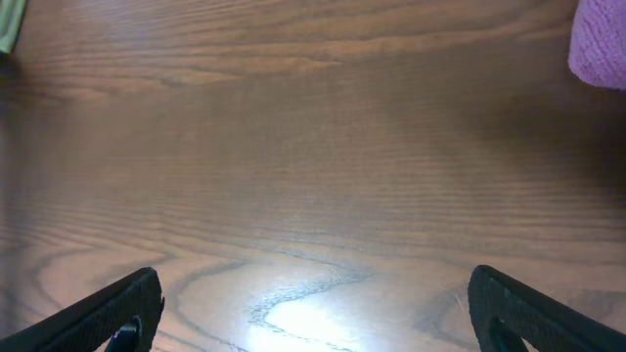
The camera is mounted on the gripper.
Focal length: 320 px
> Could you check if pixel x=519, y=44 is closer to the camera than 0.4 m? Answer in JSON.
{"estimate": true}
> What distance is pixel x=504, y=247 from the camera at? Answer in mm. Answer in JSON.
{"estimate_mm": 223}
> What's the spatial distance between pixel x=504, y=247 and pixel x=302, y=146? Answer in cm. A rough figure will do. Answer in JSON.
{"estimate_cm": 18}
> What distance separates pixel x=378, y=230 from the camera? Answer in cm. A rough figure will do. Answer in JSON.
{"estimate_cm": 25}
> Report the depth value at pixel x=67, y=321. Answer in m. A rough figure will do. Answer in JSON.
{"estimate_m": 0.06}
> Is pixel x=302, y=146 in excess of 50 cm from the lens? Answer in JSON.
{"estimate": false}
